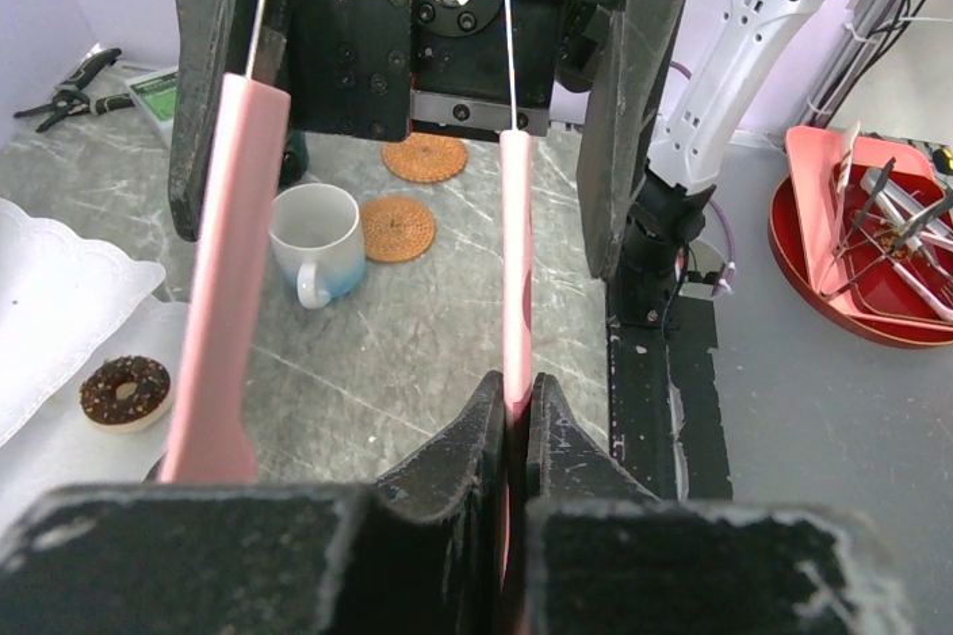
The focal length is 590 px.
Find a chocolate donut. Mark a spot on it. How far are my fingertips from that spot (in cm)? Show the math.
Where the fingertips would meet: at (525, 382), depth ≈ 14.9 cm
Chocolate donut: at (126, 390), depth ≈ 50.7 cm
Ahead = object depth - fingertip depth = 50.7 - 14.9 = 35.8 cm
Right of the fingertips ≈ -36.4 cm
Down from the fingertips ≈ 5.0 cm
Straight-line distance = sqrt(ahead^2 + right^2 + down^2) = sqrt(35.8^2 + (-36.4)^2 + 5.0^2) = 51.3 cm
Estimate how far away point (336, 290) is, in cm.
60.0
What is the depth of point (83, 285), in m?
0.432
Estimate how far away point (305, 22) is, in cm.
17.4
